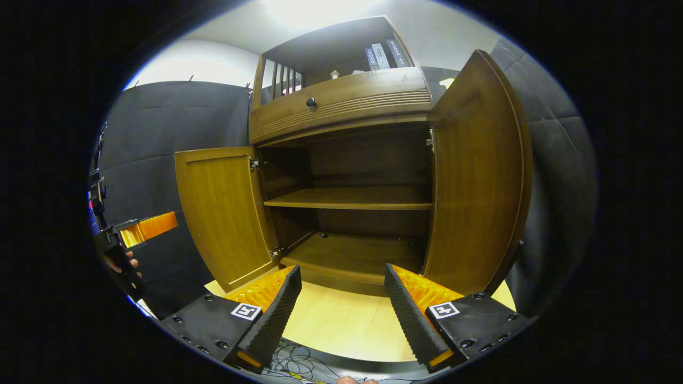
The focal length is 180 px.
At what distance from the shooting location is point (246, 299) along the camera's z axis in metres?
0.077

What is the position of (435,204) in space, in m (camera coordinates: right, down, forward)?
(0.186, 0.018, 0.309)

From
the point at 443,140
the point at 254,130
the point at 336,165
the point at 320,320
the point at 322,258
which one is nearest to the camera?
the point at 443,140

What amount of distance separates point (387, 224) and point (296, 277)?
2.161ft

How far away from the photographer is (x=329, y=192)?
1.953ft

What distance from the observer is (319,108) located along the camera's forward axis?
37.1 centimetres

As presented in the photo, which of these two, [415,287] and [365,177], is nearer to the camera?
[415,287]

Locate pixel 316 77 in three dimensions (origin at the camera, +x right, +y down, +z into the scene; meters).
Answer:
(-0.146, -0.731, 0.710)

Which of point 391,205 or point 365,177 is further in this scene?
point 365,177

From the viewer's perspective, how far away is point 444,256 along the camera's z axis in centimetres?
25.3

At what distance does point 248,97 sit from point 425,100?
1.674 meters

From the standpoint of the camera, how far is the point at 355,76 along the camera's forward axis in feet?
1.043

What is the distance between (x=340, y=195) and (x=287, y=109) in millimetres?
337

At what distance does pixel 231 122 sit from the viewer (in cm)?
114.2

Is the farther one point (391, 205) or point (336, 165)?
point (336, 165)

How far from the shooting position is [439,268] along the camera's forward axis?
0.270 meters

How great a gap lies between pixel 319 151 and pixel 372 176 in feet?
0.909

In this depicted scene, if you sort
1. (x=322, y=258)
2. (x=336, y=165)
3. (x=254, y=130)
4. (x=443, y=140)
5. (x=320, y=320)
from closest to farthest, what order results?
(x=443, y=140), (x=320, y=320), (x=254, y=130), (x=322, y=258), (x=336, y=165)

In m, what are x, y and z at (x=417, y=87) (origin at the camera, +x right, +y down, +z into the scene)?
(0.160, -0.265, 0.271)

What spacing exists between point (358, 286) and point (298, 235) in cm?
36.3

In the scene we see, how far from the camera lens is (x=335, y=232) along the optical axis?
2.799 feet

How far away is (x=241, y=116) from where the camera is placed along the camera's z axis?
1.190m

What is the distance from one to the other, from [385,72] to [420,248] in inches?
26.55
